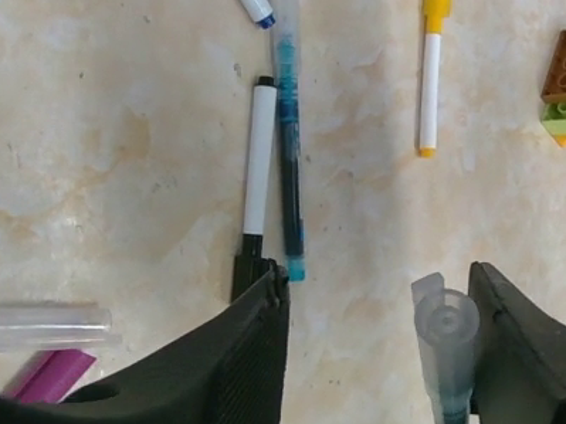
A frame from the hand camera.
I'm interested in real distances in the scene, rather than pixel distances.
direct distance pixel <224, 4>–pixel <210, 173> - 7.4 centimeters
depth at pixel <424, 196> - 36.0 centimeters
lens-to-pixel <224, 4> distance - 27.4 centimeters
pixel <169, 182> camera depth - 26.4 centimeters
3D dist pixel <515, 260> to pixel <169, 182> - 27.1 centimeters
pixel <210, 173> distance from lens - 27.4 centimeters
